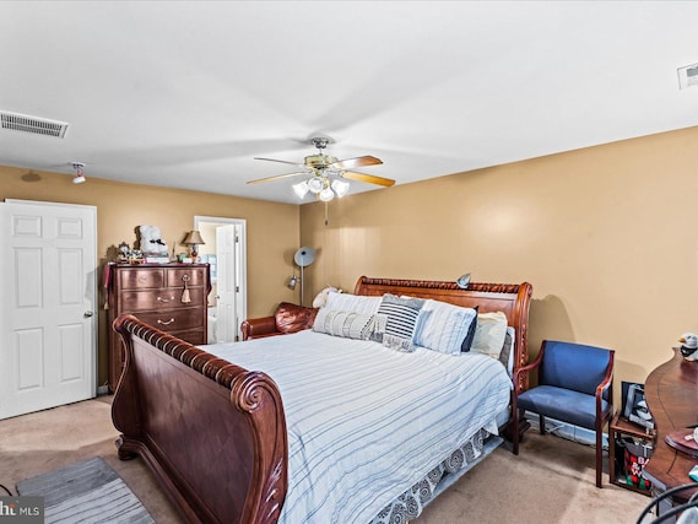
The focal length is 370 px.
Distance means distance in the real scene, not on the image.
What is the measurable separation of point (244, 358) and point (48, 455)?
1740mm

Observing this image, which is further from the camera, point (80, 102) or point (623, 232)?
point (623, 232)

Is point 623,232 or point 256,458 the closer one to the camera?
point 256,458

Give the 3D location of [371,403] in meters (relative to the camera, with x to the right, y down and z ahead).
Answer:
(0.13, 0.80, 2.09)

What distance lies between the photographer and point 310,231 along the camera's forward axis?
19.6 ft

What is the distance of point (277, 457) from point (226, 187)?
156 inches

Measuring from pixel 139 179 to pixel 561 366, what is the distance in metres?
4.83

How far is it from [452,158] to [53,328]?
177 inches

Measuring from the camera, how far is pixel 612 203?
2.99m

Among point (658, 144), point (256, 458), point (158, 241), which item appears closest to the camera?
point (256, 458)

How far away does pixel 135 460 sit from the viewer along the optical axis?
282 centimetres

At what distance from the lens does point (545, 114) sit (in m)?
2.46

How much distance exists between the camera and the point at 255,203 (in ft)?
18.5

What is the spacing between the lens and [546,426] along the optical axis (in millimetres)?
3314

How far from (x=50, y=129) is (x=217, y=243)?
345cm

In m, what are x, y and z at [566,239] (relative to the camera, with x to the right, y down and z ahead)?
(1.94, -0.20, 3.25)

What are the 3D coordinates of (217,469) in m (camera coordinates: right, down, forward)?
(-0.64, 1.01, 1.80)

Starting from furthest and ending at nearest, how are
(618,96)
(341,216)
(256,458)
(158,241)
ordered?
(341,216)
(158,241)
(618,96)
(256,458)

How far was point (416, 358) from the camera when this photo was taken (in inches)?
117

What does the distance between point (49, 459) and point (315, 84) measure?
341cm

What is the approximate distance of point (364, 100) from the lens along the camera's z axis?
2.26m

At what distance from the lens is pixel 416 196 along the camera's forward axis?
445cm

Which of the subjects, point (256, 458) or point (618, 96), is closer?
point (256, 458)
